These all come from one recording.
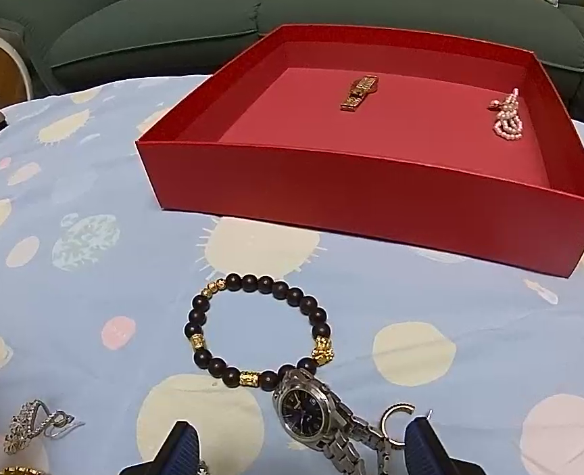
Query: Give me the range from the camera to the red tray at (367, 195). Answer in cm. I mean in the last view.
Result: Depth: 19.3 cm.
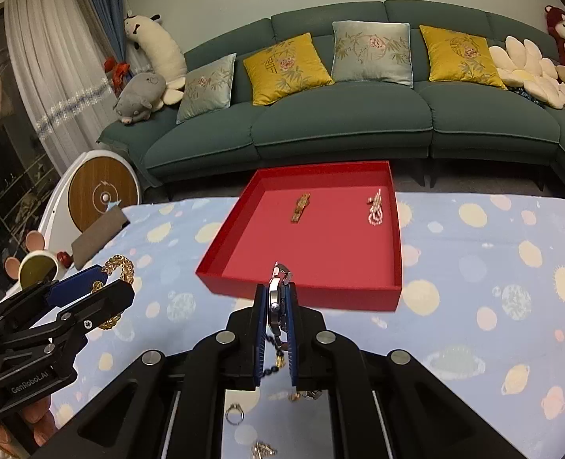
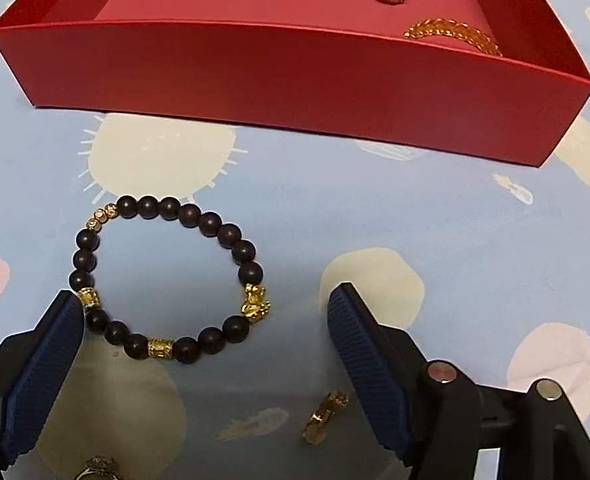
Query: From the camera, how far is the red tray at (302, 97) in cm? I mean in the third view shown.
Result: Depth: 13.9 cm.
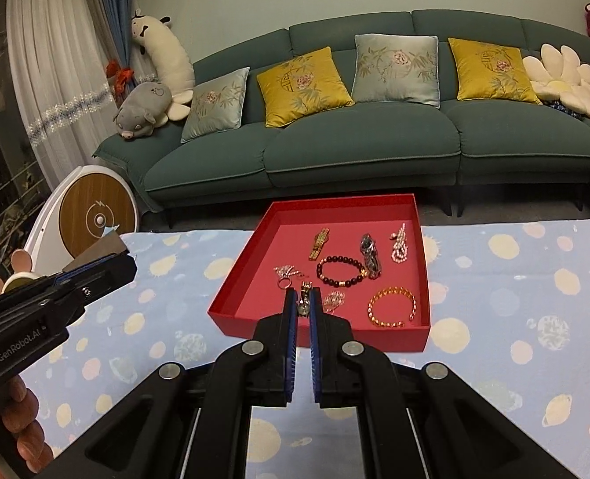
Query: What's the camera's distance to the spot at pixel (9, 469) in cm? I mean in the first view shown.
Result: Close to 13.2 cm.
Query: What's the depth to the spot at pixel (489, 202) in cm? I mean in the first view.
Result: Maybe 17.0 cm.
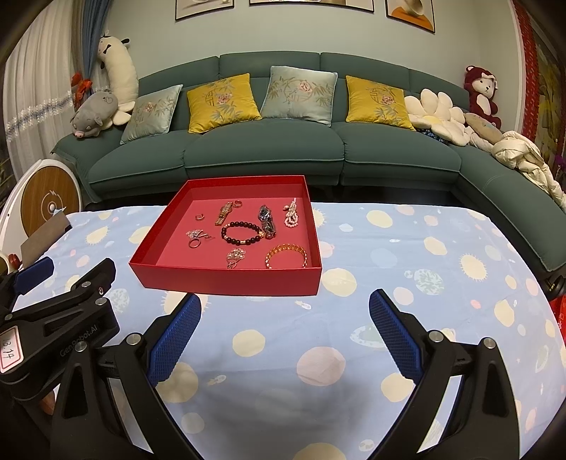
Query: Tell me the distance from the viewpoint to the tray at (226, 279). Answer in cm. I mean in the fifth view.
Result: Estimated at 23.1 cm.
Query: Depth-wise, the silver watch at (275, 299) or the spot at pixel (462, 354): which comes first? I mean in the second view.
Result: Pretty sure it's the silver watch at (275, 299).
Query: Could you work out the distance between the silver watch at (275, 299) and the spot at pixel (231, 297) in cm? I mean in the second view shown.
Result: Around 21.6 cm.
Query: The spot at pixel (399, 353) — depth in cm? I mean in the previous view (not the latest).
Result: The spot at pixel (399, 353) sits about 24.7 cm away.
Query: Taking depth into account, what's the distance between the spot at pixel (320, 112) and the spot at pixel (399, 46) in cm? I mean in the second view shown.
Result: Estimated: 60.1 cm.
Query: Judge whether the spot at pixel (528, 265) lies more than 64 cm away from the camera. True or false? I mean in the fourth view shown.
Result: False
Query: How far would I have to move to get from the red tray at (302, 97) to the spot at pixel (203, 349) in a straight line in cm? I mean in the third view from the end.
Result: About 9.1 cm apart.
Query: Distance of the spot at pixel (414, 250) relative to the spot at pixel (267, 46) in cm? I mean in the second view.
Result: 148.8 cm or so.
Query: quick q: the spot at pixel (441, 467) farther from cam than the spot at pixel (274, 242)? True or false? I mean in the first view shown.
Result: False
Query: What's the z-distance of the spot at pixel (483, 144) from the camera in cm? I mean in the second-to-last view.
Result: It's 67.9 cm away.
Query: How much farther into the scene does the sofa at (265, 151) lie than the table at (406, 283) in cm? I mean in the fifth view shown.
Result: The sofa at (265, 151) is farther by 59.3 cm.
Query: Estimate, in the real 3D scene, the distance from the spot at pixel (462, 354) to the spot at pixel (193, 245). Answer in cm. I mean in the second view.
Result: ~42.8 cm
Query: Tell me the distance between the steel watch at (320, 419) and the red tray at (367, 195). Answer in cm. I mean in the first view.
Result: ~10.4 cm
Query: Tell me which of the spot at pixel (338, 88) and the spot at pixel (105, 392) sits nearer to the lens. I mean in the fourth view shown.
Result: It looks like the spot at pixel (105, 392) is nearer.
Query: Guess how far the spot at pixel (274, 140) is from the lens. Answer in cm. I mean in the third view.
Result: That's 15.5 cm.
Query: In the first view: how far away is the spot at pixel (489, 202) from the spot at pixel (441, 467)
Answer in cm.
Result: roughly 12.4 cm
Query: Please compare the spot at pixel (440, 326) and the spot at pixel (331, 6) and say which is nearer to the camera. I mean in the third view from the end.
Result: That's the spot at pixel (440, 326).
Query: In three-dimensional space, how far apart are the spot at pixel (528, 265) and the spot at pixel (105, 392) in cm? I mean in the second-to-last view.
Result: Straight line: 61.3 cm.
